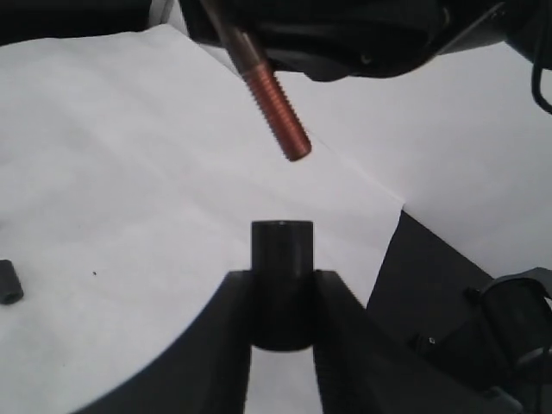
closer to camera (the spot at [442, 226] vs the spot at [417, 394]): the spot at [417, 394]
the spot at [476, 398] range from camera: 62mm
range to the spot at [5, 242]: 393mm
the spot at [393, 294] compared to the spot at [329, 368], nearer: the spot at [329, 368]
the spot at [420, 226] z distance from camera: 798mm
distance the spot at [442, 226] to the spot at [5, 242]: 693mm
